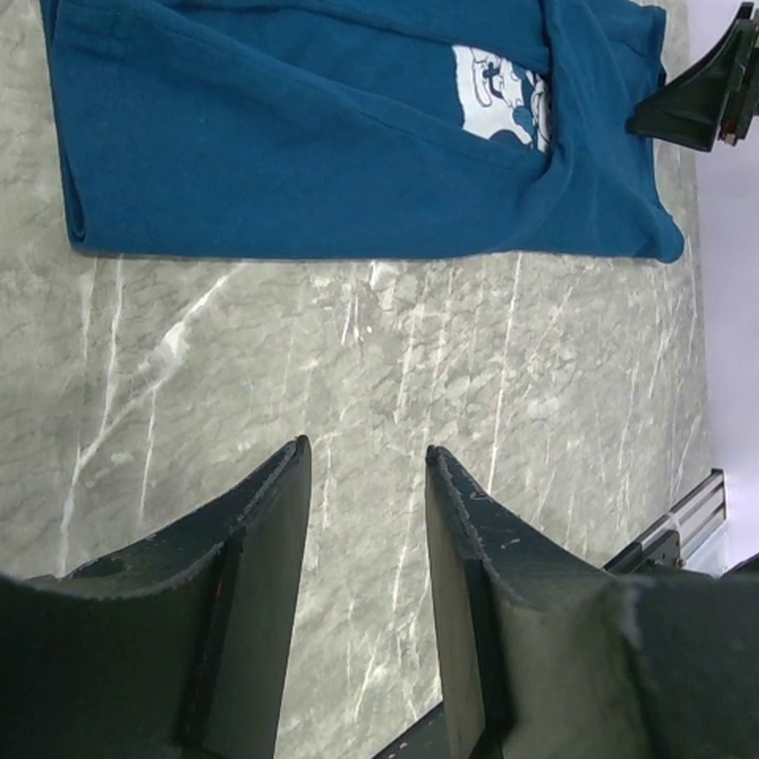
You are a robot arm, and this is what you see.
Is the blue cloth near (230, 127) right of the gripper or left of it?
Left

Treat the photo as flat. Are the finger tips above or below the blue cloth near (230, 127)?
Below

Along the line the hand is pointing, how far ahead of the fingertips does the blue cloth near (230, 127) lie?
7.6 inches

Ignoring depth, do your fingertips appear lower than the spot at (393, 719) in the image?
No

